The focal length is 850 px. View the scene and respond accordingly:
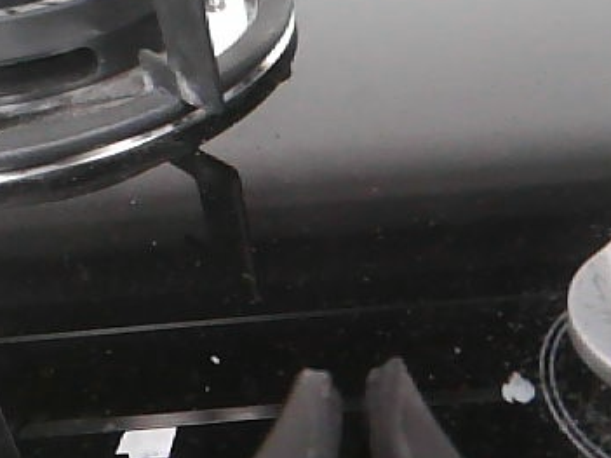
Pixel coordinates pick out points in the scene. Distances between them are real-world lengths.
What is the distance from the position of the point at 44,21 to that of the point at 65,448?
15.7 cm

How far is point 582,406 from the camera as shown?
0.525 feet

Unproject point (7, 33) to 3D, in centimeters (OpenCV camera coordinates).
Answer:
(-9.5, -6.3, 27.8)

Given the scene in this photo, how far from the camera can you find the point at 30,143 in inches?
10.28

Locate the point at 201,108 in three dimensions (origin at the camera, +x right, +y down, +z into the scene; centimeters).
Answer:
(-3.3, -3.8, 27.1)

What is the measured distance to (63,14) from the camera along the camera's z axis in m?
0.281

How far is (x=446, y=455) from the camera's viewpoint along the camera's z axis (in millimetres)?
83

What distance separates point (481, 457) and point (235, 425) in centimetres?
4.8

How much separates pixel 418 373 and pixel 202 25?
0.125 metres

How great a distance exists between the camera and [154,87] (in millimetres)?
284

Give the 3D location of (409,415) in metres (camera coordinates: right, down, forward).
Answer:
(0.011, 0.019, 0.089)

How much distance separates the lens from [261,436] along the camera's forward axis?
165 mm

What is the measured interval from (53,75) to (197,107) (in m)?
0.052

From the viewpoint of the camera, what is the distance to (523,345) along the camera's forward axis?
0.581ft

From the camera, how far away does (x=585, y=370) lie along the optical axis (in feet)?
0.550

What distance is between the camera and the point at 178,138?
274 mm
